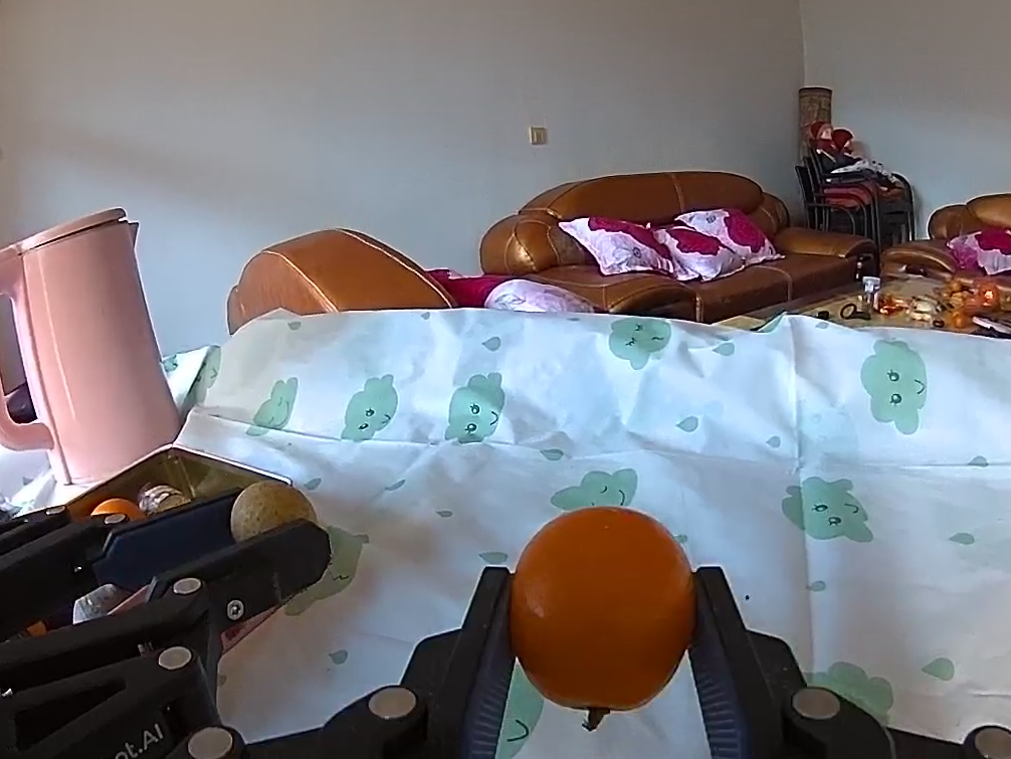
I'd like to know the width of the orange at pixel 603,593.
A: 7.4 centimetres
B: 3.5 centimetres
B
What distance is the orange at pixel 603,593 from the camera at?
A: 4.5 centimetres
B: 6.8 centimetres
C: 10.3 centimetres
C
